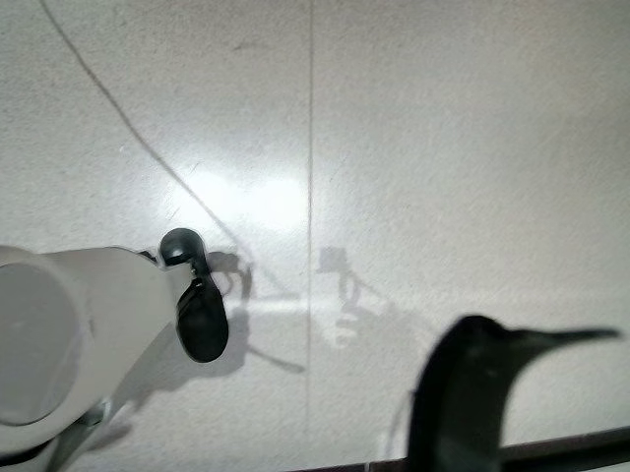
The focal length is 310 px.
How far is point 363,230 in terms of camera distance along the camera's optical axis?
283mm

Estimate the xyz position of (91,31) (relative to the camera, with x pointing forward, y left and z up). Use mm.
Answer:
(265, 169, 156)

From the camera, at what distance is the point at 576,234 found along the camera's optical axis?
11.83 inches

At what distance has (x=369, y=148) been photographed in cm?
28.3

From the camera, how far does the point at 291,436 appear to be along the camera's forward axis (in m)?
0.276

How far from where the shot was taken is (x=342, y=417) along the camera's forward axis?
28.0cm

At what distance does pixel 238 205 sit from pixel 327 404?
19.4cm

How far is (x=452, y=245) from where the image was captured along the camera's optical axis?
0.950ft

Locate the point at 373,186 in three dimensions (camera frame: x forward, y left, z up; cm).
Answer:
(28.3, -7.3, 2.9)

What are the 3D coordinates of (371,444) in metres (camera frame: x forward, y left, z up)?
(0.281, -0.069, -0.202)

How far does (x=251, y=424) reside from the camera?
0.898 feet

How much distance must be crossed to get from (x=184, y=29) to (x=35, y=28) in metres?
0.122

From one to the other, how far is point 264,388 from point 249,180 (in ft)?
0.604

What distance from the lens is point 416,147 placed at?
0.940 feet

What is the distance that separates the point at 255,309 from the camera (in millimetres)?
274

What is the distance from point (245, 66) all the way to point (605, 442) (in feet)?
1.592

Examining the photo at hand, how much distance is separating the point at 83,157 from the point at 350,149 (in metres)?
0.227

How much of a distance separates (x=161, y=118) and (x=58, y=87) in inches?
3.36
